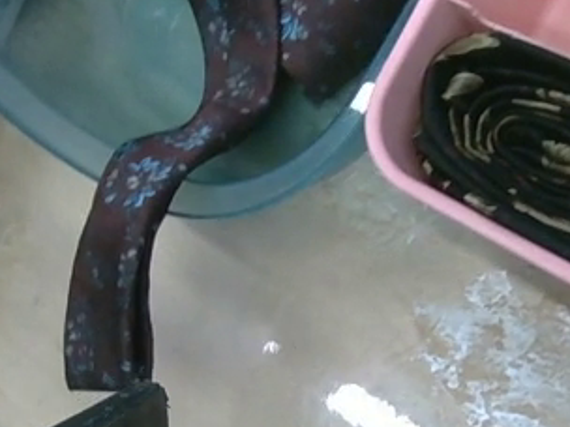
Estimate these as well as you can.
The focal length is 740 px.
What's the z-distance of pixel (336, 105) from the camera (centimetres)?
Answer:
35.2 centimetres.
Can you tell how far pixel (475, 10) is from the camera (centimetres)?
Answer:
25.1 centimetres.
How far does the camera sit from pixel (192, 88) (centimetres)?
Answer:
39.9 centimetres.
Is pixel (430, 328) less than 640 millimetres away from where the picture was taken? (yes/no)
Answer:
Yes.
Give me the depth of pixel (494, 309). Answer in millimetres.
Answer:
301 millimetres.
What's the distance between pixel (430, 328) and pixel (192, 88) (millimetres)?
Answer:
179 millimetres.
